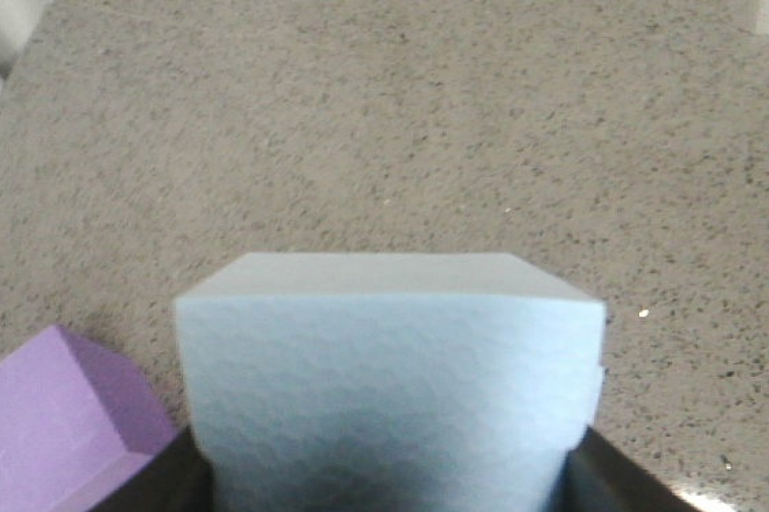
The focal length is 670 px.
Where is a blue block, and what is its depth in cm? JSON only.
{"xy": [384, 466], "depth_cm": 9.4}
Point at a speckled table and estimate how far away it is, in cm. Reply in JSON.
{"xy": [398, 149], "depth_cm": 32.5}
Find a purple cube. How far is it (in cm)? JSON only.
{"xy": [51, 437], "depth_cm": 23.6}
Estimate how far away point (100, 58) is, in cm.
37.0
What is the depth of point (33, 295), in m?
0.33
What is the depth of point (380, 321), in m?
0.09
